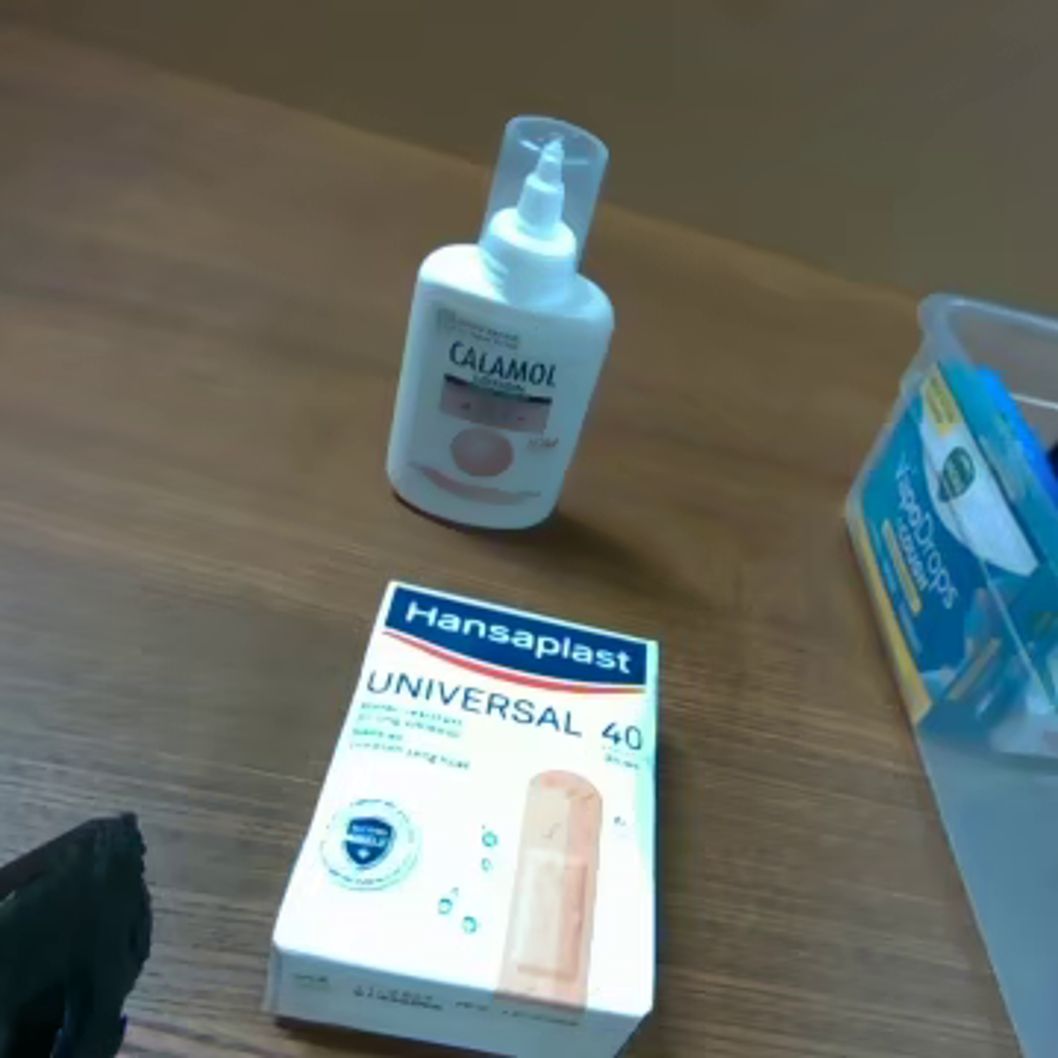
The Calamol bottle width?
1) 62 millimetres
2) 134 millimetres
1)
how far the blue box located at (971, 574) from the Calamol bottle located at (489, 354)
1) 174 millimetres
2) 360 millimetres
1)
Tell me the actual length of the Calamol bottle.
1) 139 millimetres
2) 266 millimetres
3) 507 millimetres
1)
